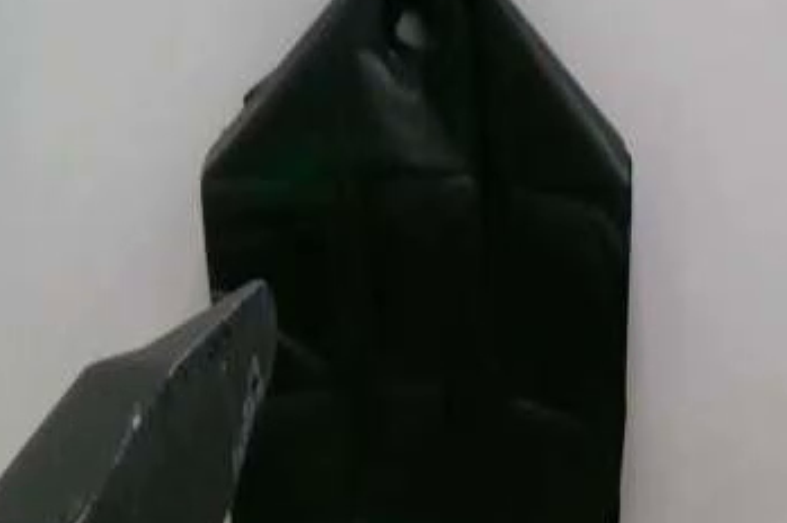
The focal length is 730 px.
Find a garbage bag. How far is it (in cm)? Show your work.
Position in the image: (418, 181)
Edges: (203, 199), (629, 213)
Span in the image = √((629 − 203)² + (213 − 199)²) = 426 px
Real span ≈ 28.7 cm
Depth = focal length × real span ÷ span in the image = 730 × 28.7 ÷ 426 = 49.2 cm
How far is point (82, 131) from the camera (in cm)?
55.6
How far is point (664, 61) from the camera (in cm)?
49.4
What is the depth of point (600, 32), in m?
0.495
